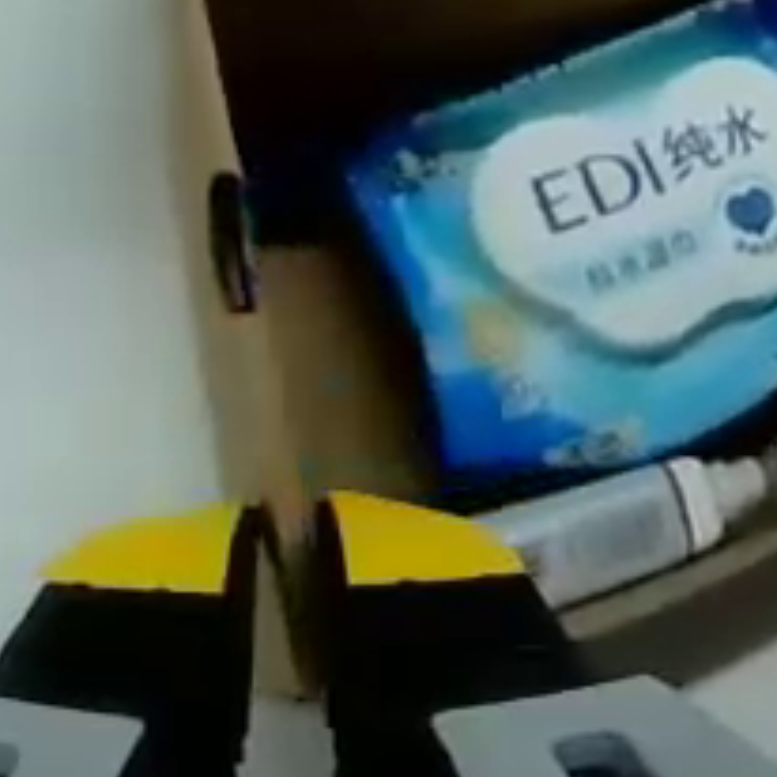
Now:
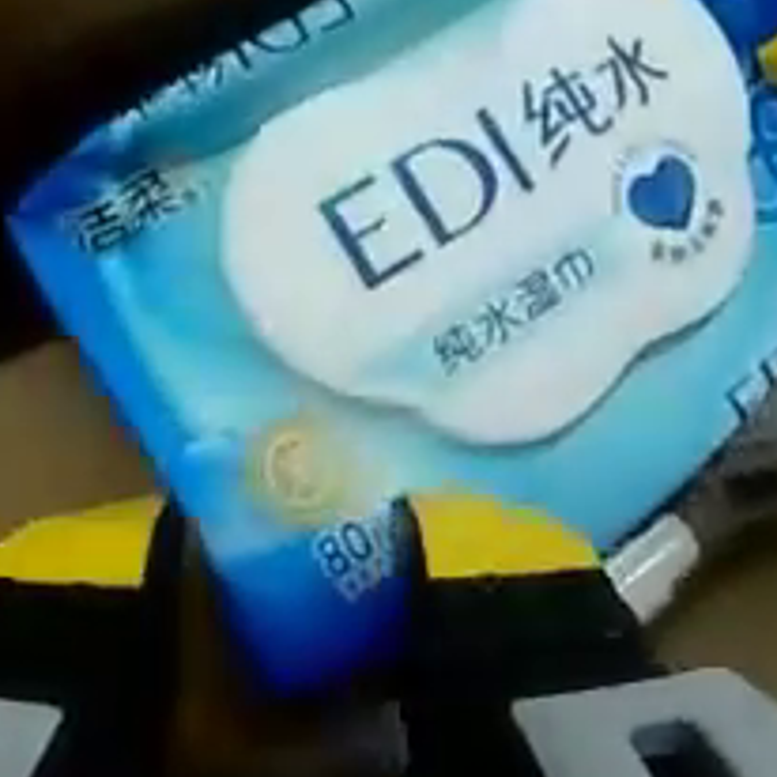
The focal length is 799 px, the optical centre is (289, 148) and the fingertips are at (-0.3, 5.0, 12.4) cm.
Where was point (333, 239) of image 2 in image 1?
[536, 201]
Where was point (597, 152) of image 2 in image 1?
[710, 177]
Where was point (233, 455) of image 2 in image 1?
[454, 317]
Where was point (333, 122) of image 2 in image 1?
[546, 135]
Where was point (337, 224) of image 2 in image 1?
[540, 193]
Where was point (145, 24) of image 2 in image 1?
[444, 58]
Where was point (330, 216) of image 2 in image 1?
[536, 188]
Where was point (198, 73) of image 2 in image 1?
[470, 95]
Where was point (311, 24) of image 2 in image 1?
[540, 76]
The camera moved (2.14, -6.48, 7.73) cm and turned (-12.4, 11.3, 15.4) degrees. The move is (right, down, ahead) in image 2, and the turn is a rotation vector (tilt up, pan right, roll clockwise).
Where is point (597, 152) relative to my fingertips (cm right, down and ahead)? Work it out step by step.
Match in image 1: (710, 177)
Lens distortion: large, but it has little effect on this depth
Without the rotation = (710, 177) rotated by (12.4, -11.3, -15.4) degrees = (506, -79)
Shift in y = -79 - 152 = -231 px
Pixels from centre = -79 - 148 = -227 px
Depth = (focal length * move down - pixels from centre * move ahead) / shift = (799 * (-6.48) - (-227) * 7.73) / (-231) = (-5177.52 - (-1754.71)) / (-231) = -3422.81 / (-231) = 14.8 cm
Right of the camera ≈ 6.0 cm
Down from the camera ≈ 0.1 cm
From the fingertips = (right, down, depth) - fingertips = (6.0, 0.1, 14.8) - (-0.3, 5.0, 12.4) = (6.3, -4.9, 2.4) cm
Would the fingertips close on that exact spot? no
